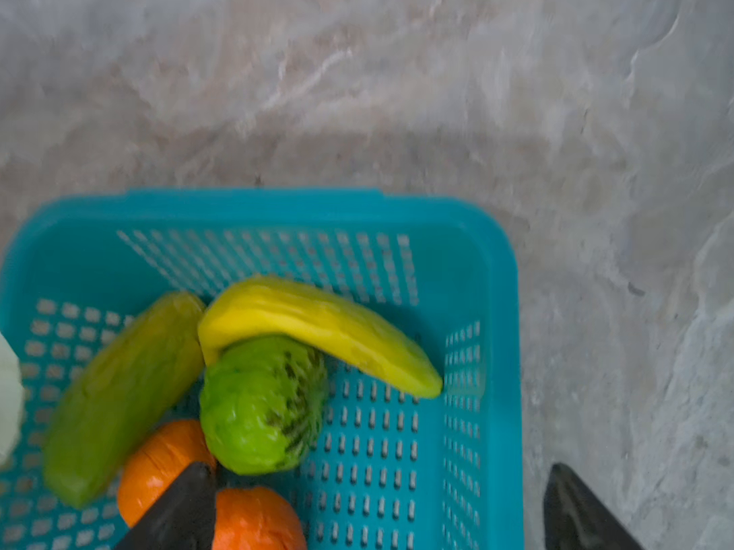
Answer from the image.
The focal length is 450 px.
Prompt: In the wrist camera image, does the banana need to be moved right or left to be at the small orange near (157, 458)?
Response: Left.

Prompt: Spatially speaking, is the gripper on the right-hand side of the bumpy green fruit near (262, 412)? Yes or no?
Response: Yes.

